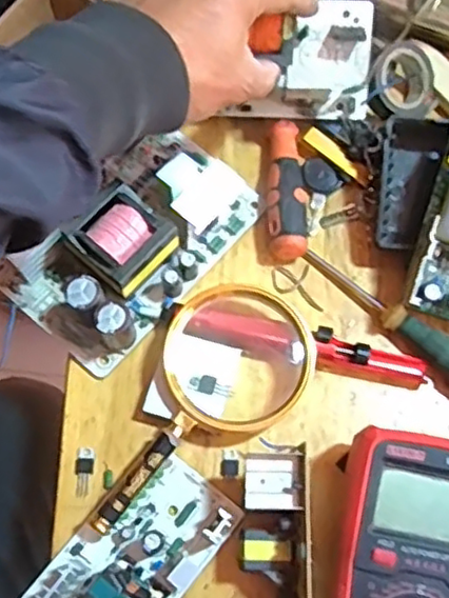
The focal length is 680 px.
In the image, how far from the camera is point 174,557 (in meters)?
0.391

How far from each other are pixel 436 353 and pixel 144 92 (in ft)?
0.765

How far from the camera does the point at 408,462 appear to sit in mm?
365

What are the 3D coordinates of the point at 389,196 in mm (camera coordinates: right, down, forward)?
(109, -67, 452)

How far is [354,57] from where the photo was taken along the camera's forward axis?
0.477 metres

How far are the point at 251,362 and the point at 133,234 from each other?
0.364 feet

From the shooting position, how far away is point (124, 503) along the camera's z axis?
38.5cm

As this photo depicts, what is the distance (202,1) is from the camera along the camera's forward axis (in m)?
0.364

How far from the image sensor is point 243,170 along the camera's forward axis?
0.490m

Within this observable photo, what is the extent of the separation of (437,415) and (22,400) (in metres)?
0.304

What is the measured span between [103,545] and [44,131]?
0.238 meters

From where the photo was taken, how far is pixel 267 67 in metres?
0.415

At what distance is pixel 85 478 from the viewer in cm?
41.1

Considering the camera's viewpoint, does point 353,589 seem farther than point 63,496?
No

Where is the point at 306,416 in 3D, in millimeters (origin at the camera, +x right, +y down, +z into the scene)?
(52, 75, 430)

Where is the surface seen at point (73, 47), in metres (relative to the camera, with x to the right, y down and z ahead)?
(-0.072, -0.118, 0.332)

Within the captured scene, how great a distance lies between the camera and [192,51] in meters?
0.363

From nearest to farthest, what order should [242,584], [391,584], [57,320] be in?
[391,584]
[242,584]
[57,320]

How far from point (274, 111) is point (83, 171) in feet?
0.634

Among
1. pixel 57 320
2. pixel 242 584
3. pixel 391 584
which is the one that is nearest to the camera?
pixel 391 584

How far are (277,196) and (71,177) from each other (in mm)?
168

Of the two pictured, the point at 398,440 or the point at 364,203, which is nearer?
the point at 398,440

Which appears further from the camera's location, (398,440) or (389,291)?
(389,291)
